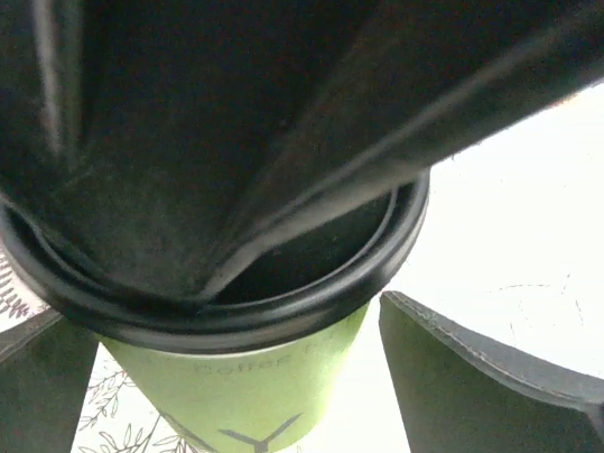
[request] How far away from the fingertips is the chunky round black plastic lid located at x=319, y=276 (centimetres)? Round it.
[reply] 7 cm.
